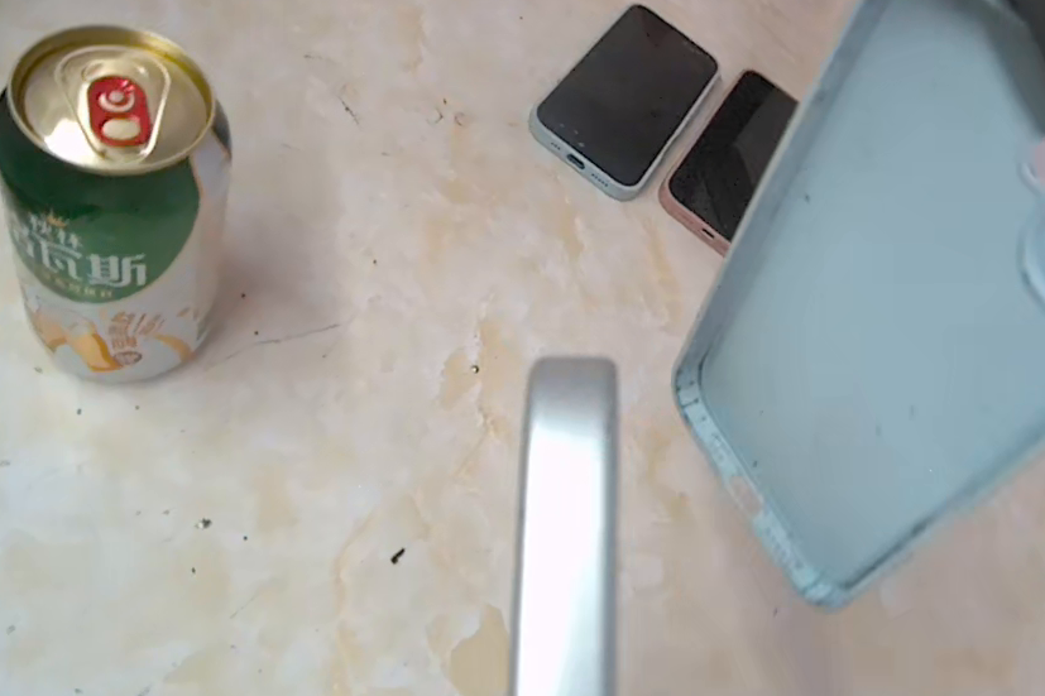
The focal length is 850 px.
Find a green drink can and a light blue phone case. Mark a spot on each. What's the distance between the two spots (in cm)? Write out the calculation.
Green drink can: pixel (109, 133), depth: about 24.5 cm
Light blue phone case: pixel (901, 342), depth: about 18.4 cm
Offset in the image plane: about 21.2 cm
Depth offset = 24.5 - 18.4 = 6.1 cm
Straight-line distance = sqrt(offset in the image plane^2 + depth offset^2) = sqrt(21.2^2 + 6.1^2) = 22.1 cm
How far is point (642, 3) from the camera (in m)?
0.59
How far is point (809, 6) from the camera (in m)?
0.68
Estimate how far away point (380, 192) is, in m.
0.42
